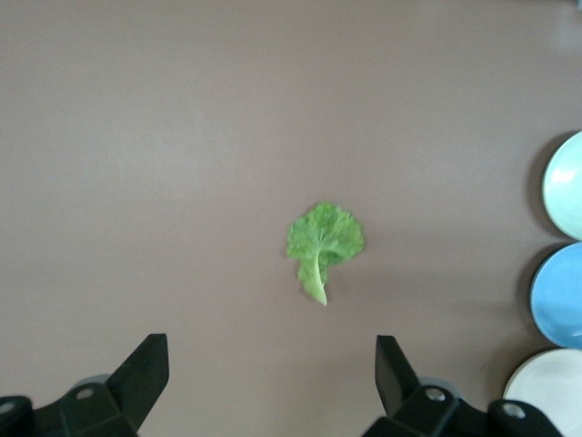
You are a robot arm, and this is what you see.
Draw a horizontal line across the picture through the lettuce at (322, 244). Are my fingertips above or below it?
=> below
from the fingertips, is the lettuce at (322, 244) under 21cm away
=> no
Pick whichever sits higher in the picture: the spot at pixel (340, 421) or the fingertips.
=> the fingertips
